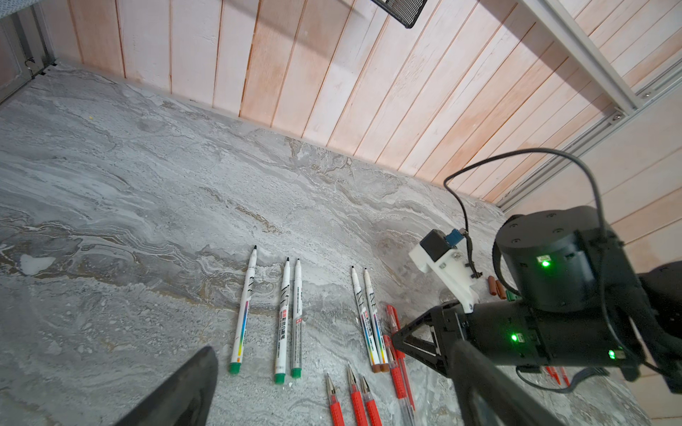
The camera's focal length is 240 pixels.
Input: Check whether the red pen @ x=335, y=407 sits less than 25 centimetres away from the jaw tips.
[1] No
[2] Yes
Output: 2
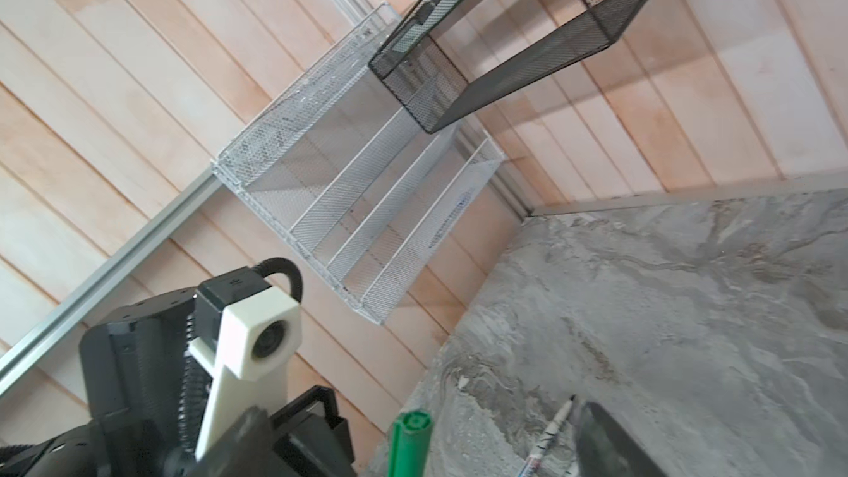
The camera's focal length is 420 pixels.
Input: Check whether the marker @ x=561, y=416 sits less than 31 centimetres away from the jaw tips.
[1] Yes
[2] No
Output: 2
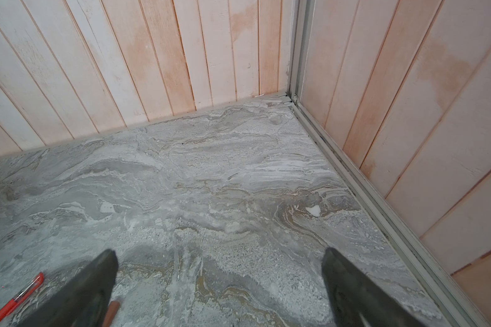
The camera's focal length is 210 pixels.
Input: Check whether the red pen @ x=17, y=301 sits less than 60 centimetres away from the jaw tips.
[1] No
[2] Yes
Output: 2
